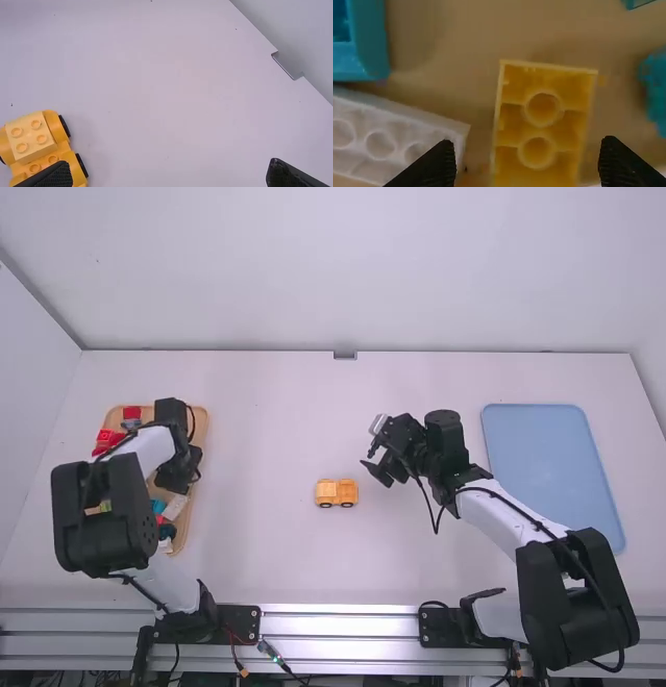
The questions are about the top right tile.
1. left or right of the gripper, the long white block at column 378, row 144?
left
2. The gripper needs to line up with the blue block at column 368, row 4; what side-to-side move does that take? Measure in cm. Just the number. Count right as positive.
-5.8
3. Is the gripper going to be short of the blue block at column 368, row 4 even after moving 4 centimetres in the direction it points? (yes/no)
No.
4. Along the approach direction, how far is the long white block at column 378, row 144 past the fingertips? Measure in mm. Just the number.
12
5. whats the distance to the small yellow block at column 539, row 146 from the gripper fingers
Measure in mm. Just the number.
8
